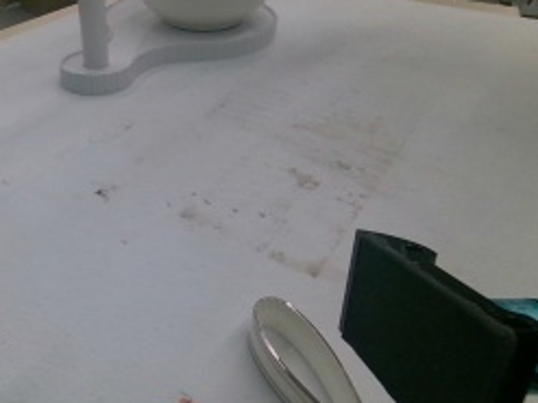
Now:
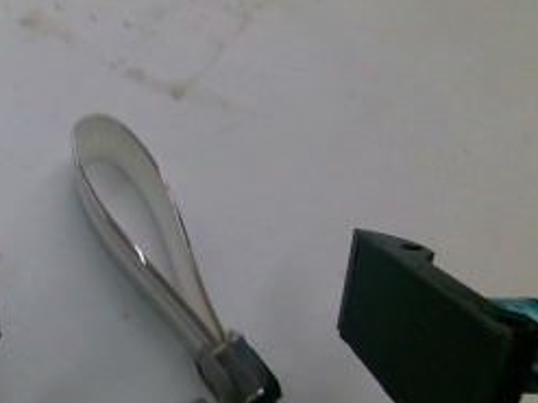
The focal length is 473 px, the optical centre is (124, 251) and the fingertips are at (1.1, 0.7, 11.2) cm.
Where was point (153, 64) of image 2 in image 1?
[290, 247]
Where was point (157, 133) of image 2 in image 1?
[305, 306]
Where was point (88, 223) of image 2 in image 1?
[265, 379]
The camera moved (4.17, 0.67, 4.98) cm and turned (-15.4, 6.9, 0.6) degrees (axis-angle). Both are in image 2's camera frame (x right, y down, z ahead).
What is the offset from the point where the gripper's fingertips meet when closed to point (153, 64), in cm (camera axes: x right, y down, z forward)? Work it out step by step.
In image 1: (290, 247)
Lens distortion: small
With the camera's turn undone = (290, 247) rotated by (15.4, -6.9, -0.6) degrees = (232, 117)
Disparity in x = 232 - 153 = 79 px
Pixels from centre = 232 - 124 = 108 px
Depth = (focal length * move right - pixels from centre * move ahead) / disparity = (473 * 4.17 - 108 * 4.98) / 79 = (1972.41 - 537.84) / 79 = 1434.57 / 79 = 18.2 cm
Right of the camera = (x - centre x) * depth / focal length = (153 - 124) * 18.2 / 473 = 1.1 cm
Down from the camera = (y - centre y) * depth / focal length = (64 - 251) * 18.2 / 473 = -7.2 cm
From the fingertips = (right, down, depth) - fingertips = (1.1, -7.2, 18.2) - (1.1, 0.7, 11.2) = (0.0, -7.9, 7.0) cm
Is that point where the fingertips would close? no
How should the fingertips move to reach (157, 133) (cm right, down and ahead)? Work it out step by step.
In image 1: (305, 306)
Lens distortion: small
With the camera's turn undone = (305, 306) rotated by (15.4, -6.9, -0.6) degrees = (243, 177)
Disparity in x = 243 - 157 = 86 px
Pixels from centre = 243 - 124 = 119 px
Depth = (focal length * move right - pixels from centre * move ahead) / disparity = (473 * 4.17 - 119 * 4.98) / 86 = (1972.41 - 592.62) / 86 = 1379.79 / 86 = 16.0 cm
Right of the camera = (x - centre x) * depth / focal length = (157 - 124) * 16.0 / 473 = 1.1 cm
Down from the camera = (y - centre y) * depth / focal length = (133 - 251) * 16.0 / 473 = -4.0 cm
From the fingertips = (right, down, depth) - fingertips = (1.1, -4.0, 16.0) - (1.1, 0.7, 11.2) = (0.0, -4.7, 4.8) cm
Is that point where the fingertips would close? no
